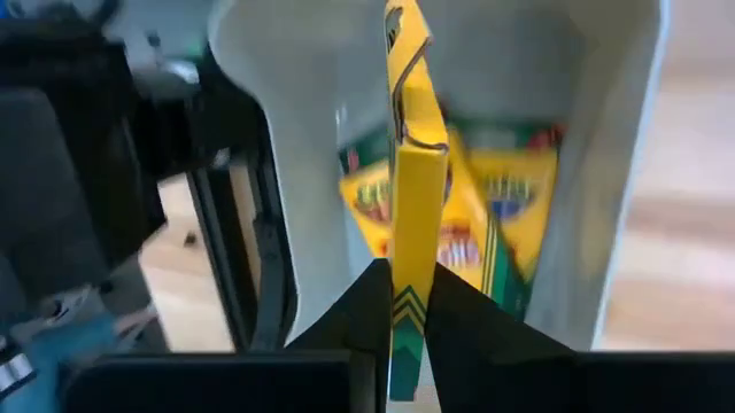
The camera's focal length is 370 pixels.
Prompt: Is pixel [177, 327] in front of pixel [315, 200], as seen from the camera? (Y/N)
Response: N

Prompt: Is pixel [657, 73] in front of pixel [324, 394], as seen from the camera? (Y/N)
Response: N

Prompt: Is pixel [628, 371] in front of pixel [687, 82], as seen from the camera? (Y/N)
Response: Y

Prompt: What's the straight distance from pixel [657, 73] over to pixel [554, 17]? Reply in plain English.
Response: That's roughly 4.8 centimetres.

